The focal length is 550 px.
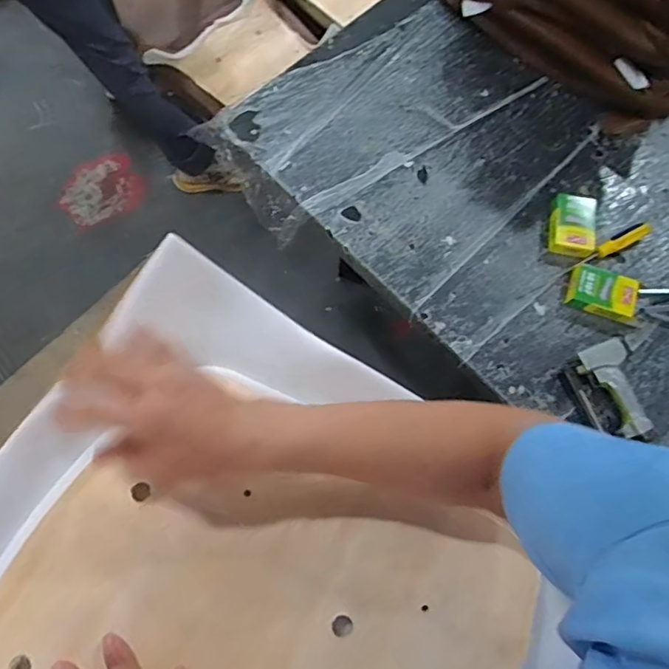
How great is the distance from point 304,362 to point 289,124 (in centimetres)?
69.1

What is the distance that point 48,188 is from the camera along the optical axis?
1.885m

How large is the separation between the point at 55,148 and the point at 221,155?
1120 millimetres

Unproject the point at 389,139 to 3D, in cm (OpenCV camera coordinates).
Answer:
(11.0, -38.9, 110.3)

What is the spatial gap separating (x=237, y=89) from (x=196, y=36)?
261 mm

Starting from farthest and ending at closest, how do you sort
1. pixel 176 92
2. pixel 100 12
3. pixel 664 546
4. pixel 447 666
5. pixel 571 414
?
pixel 176 92
pixel 100 12
pixel 571 414
pixel 447 666
pixel 664 546

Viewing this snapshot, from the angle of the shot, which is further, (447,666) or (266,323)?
(266,323)

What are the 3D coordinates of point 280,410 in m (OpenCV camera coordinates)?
(-0.045, 0.064, 0.462)

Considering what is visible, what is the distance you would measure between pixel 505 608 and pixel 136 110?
5.132 ft

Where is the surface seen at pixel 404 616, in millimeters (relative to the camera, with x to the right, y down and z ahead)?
(62, 252, 493)

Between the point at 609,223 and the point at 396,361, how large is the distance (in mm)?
934

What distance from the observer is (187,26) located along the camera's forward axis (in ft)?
6.094

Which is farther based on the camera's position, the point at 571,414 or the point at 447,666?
the point at 571,414

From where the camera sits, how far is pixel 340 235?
3.421 feet

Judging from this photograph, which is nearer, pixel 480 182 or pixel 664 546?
pixel 664 546

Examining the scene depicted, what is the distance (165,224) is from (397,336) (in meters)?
0.875

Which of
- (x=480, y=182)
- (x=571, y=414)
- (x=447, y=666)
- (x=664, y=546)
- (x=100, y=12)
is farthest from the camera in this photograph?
(x=100, y=12)

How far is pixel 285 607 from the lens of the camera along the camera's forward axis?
49.1 cm

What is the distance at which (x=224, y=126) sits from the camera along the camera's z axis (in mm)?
1080

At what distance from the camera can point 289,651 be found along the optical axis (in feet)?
1.583

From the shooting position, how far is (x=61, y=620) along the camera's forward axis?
47.8 centimetres

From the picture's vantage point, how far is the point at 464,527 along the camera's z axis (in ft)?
1.674

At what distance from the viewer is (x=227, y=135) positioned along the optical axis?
108.5cm
